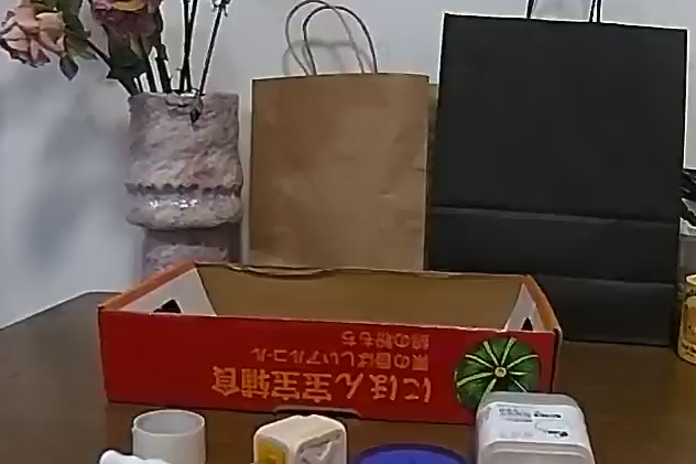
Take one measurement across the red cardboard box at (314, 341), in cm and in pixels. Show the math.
Actual size: about 32.5 cm
Edge pixels: (101, 332), (556, 352)
Size in pixels = sqrt((556 - 101)^2 + (352 - 332)^2) = 455 px
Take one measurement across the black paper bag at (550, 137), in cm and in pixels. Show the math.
Actual size: about 25.0 cm
Edge pixels: (435, 133), (681, 143)
Size in pixels = sqrt((681 - 435)^2 + (143 - 133)^2) = 246 px
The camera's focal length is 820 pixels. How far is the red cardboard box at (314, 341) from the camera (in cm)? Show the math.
Depth = focal length * actual size / size in pixels = 820 * 32.5 / 455 = 58.6 cm
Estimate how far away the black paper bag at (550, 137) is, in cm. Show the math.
Depth = focal length * actual size / size in pixels = 820 * 25.0 / 246 = 83.3 cm
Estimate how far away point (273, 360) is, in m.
0.566
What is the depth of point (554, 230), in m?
0.812
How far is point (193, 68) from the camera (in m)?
0.934
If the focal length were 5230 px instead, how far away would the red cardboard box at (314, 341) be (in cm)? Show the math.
Depth = focal length * actual size / size in pixels = 5230 * 32.5 / 455 = 373.6 cm
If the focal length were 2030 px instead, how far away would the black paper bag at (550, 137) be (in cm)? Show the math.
Depth = focal length * actual size / size in pixels = 2030 * 25.0 / 246 = 206.3 cm
